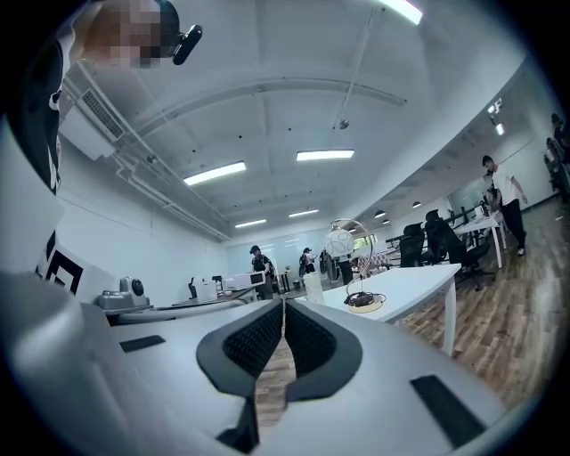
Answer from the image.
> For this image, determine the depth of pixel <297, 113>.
About 2.07 meters.
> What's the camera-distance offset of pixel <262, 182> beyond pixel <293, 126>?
That's about 1.57 meters.
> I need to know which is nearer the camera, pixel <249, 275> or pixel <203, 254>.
Pixel <249, 275> is nearer the lens.
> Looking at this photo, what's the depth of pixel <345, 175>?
Depth: 4.36 meters.
